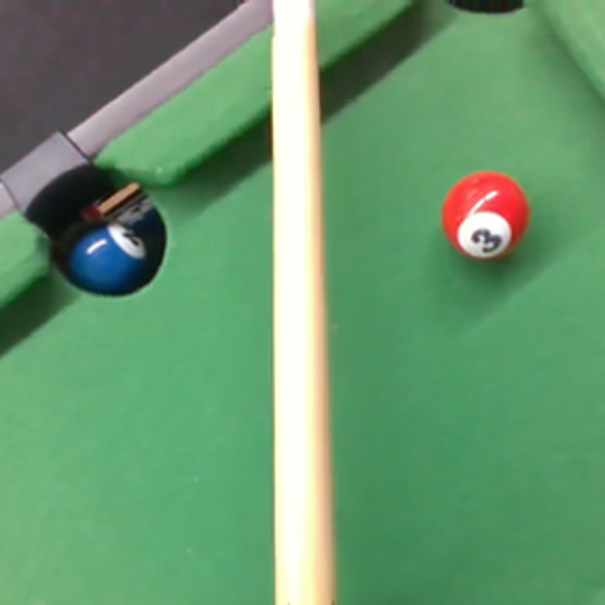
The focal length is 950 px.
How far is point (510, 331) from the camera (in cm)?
29.8
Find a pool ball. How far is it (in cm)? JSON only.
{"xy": [485, 214], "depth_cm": 27.4}
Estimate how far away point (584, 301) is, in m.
0.299
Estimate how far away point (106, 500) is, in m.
0.293
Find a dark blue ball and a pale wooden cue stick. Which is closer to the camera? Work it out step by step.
Dark blue ball: pixel (108, 248), depth ≈ 29.7 cm
Pale wooden cue stick: pixel (301, 318), depth ≈ 19.2 cm
Depths: 19.2 < 29.7
Closer: pale wooden cue stick
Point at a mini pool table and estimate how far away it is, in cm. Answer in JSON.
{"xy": [1, 487], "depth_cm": 29.1}
